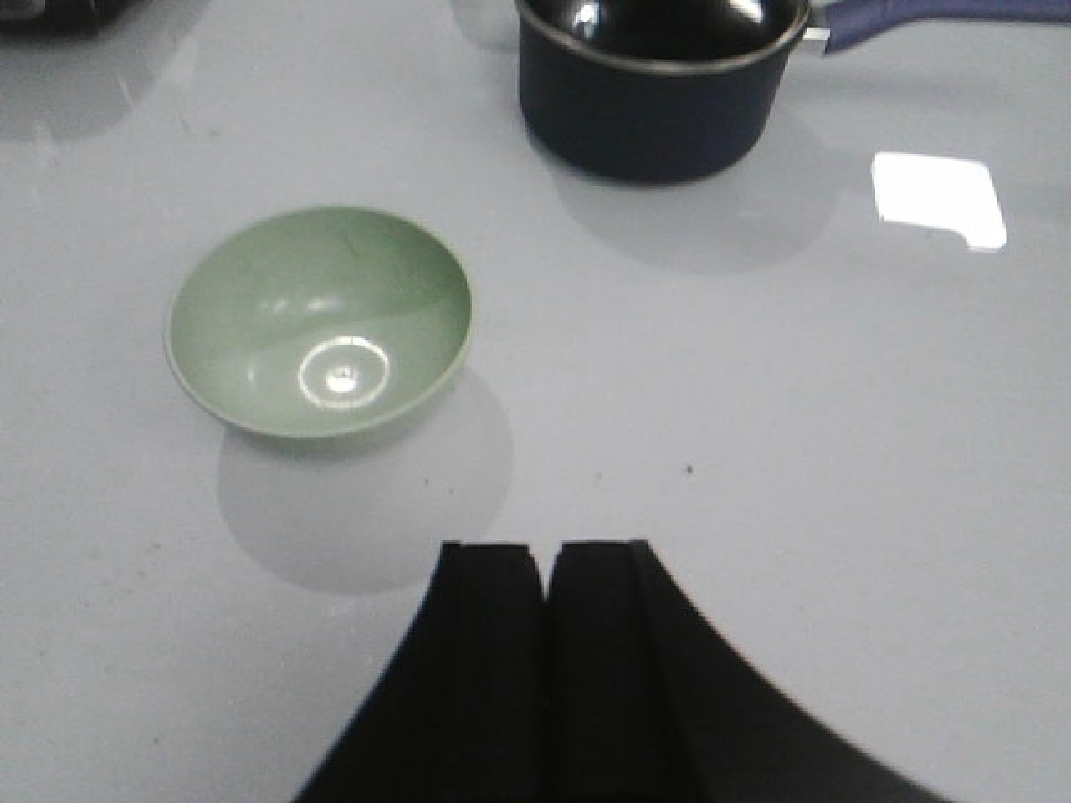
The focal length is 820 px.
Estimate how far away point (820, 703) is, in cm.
33.5
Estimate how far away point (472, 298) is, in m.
0.380
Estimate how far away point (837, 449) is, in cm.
40.3
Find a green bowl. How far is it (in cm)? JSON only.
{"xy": [322, 325], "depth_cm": 43.6}
